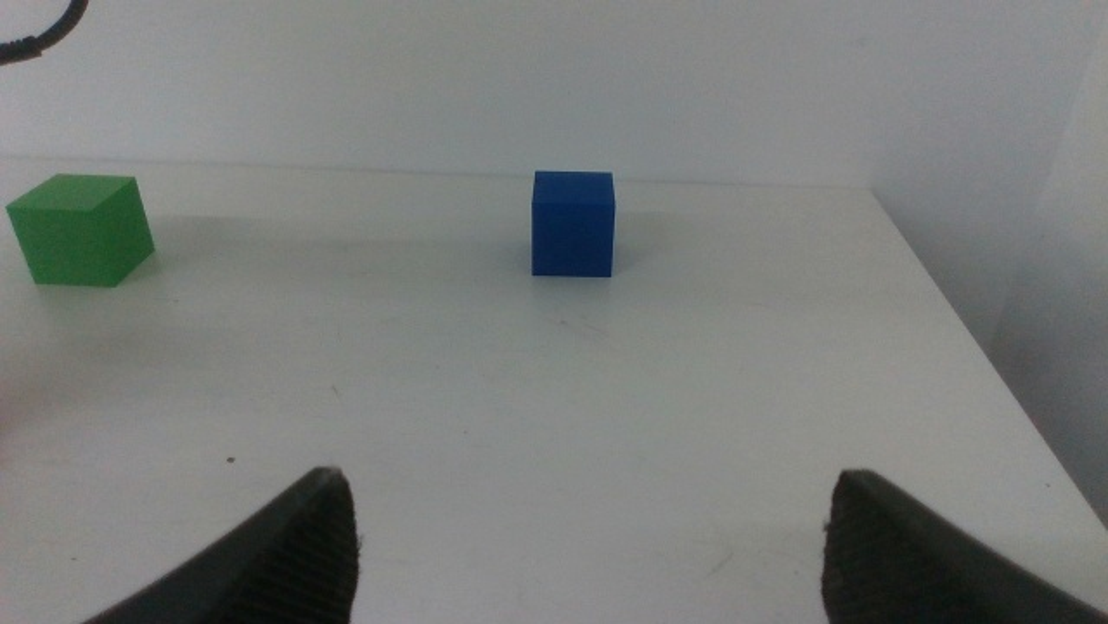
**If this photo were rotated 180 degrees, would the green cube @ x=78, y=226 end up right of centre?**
Yes

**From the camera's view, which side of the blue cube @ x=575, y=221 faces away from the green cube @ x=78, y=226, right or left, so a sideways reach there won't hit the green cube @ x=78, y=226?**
Right

